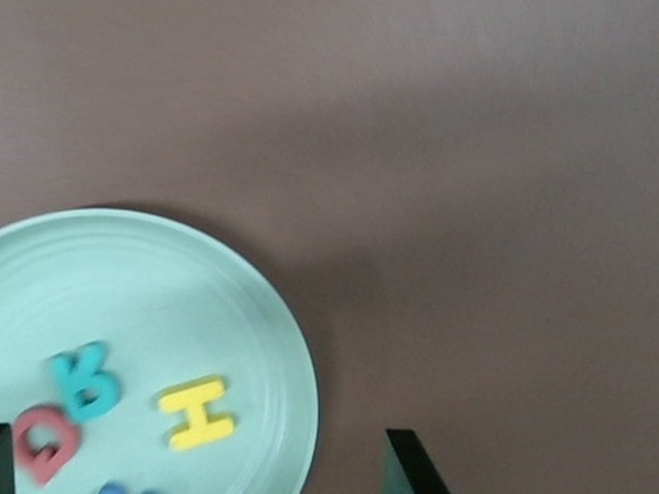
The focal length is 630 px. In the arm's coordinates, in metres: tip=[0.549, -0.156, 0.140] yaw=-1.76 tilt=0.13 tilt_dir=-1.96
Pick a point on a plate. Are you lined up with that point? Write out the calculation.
Plate: at (134, 288)
Where the gripper would land: (181, 319)
Gap right in the picture ≈ -0.022 m
Gap up in the picture ≈ 0.017 m
Picture right, in the arm's axes = (cos(yaw), sin(yaw)) = (cos(-1.76), sin(-1.76)) = (-0.188, -0.982)
Picture up, in the arm's axes = (-sin(yaw), cos(yaw)) = (0.982, -0.188)
Move = gap right * picture right + gap up * picture up = -0.022 * (-0.188, -0.982) + 0.017 * (0.982, -0.188) = (0.021, 0.018) m
New position = tip + move = (0.549, -0.156) + (0.021, 0.018) = (0.570, -0.138) m
Distance to move = sqrt(0.021^2 + 0.018^2) = 0.028 m
Lined up (within 0.02 m)? 0.028 >= 0.02, so no
